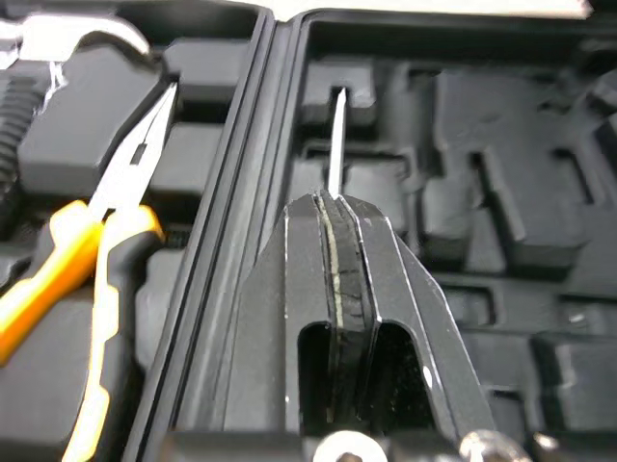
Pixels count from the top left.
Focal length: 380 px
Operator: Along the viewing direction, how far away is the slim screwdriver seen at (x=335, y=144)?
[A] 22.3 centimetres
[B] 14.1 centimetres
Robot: [B]
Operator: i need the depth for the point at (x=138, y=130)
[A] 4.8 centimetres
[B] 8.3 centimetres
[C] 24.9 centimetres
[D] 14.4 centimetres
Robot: [D]
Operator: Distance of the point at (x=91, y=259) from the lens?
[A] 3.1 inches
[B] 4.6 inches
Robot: [B]
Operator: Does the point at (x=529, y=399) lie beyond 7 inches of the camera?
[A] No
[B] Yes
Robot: [A]
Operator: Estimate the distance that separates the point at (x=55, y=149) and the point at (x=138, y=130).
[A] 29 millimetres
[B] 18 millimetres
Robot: [A]
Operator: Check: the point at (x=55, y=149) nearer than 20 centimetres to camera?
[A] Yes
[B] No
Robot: [A]
